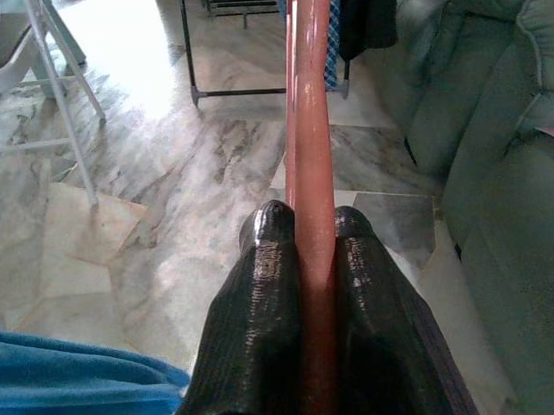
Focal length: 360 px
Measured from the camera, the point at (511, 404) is 70 centimeters away.
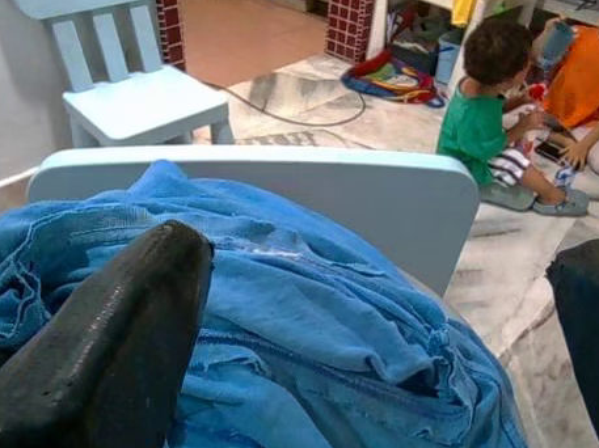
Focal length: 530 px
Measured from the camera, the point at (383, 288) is 24 centimeters away.
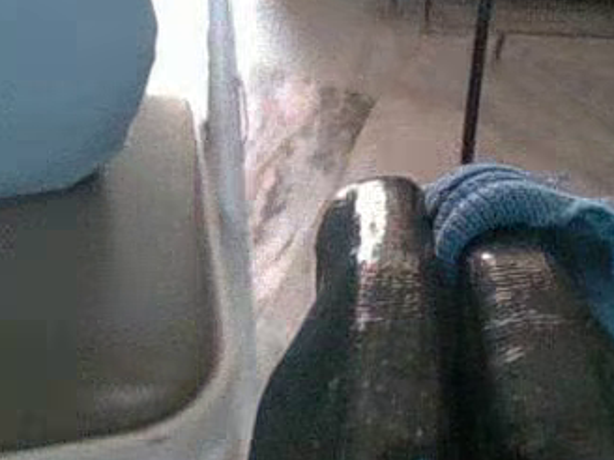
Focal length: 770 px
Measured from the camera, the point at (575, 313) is 7 centimeters away.
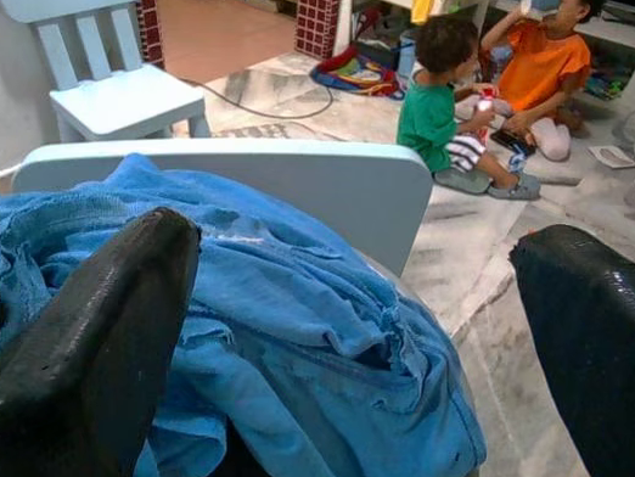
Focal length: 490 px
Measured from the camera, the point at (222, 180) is 31 centimeters away.
